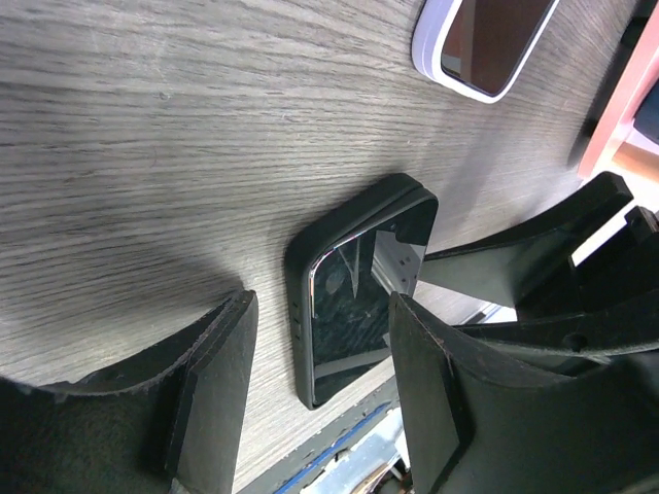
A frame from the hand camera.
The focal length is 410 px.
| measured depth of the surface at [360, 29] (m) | 0.118 |
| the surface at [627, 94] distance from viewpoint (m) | 0.348 |
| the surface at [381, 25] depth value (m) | 0.123 |
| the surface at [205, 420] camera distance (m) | 0.087 |
